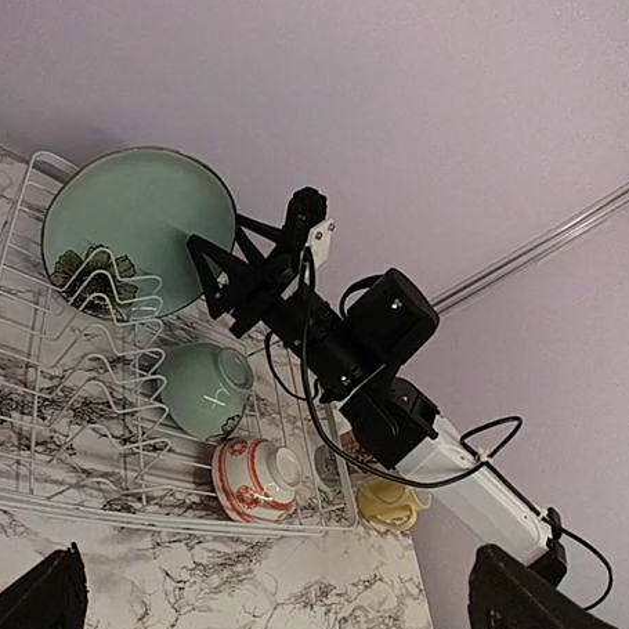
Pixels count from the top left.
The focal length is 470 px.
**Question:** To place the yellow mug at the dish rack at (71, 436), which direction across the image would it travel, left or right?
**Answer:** Left

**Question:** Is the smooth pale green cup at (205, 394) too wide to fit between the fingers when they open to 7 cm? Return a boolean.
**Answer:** True

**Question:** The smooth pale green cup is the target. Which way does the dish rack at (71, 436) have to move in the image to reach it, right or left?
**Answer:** Right

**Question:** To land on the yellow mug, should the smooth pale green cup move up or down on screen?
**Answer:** Down

